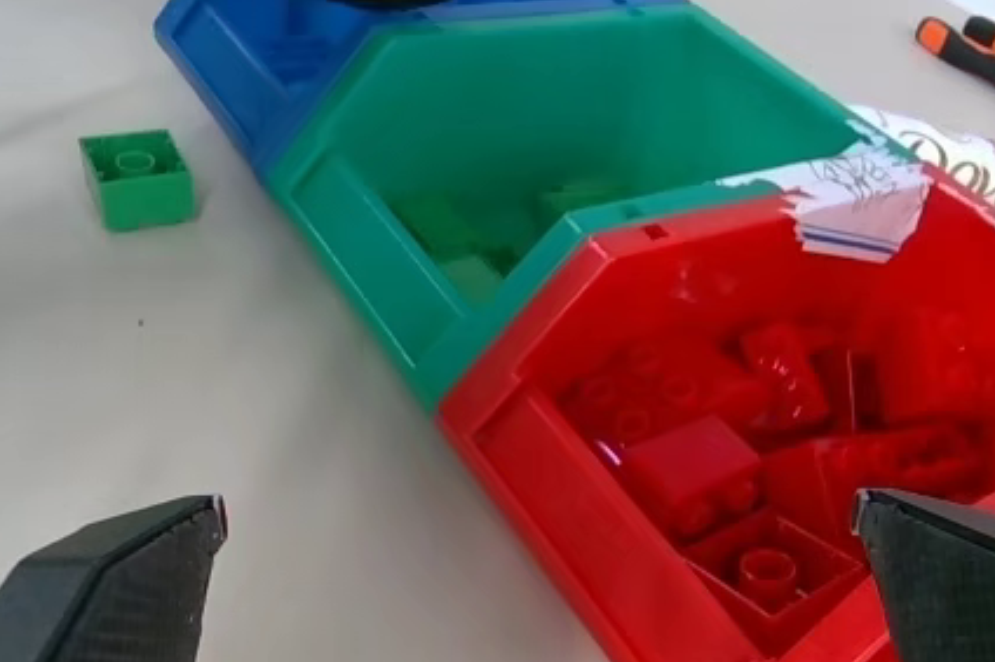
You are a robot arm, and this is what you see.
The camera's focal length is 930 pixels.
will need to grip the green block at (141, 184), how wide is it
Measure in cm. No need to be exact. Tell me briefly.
The real width of the green block at (141, 184) is roughly 3 centimetres.
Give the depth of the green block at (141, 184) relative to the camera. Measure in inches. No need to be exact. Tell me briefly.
The green block at (141, 184) lies at roughly 12 inches from the camera.
